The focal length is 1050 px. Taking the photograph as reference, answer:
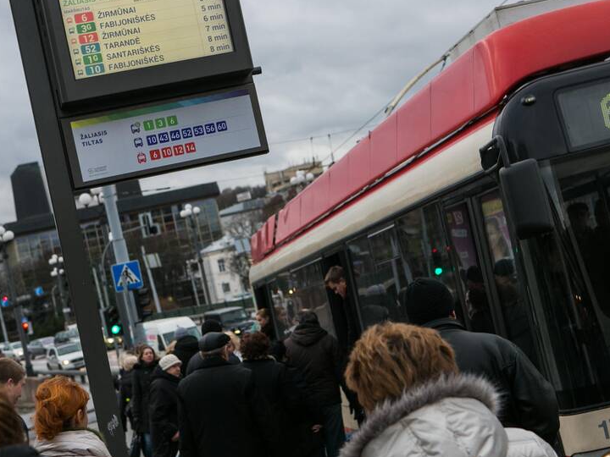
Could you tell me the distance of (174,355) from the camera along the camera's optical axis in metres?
10.2

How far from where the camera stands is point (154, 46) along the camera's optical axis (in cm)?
622

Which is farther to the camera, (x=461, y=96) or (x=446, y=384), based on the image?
(x=461, y=96)

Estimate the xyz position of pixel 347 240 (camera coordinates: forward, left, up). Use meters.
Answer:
(9.85, -0.40, -0.12)

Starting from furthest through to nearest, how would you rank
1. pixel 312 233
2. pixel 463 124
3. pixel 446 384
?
pixel 312 233
pixel 463 124
pixel 446 384

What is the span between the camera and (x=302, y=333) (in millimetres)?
8862

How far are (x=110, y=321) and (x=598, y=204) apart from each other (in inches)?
732

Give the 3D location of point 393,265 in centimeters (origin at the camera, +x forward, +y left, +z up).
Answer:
(831, -70, -29)

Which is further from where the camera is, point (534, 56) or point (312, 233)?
point (312, 233)

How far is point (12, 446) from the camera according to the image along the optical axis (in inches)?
100

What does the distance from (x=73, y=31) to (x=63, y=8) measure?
0.49 ft

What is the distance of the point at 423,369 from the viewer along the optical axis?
9.05 feet

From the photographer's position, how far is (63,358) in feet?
181

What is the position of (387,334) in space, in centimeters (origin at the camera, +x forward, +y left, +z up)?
(288, -23, -29)

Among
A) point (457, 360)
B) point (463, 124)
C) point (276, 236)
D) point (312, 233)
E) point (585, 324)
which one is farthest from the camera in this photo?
point (276, 236)

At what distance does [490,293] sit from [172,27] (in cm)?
249

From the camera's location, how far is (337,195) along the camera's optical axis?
442 inches

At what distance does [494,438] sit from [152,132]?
4.03 m

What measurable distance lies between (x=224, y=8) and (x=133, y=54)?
66 centimetres

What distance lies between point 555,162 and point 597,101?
1.43ft

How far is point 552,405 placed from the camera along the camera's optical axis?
412 centimetres

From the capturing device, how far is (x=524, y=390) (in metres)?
4.12

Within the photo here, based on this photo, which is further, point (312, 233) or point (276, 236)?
point (276, 236)
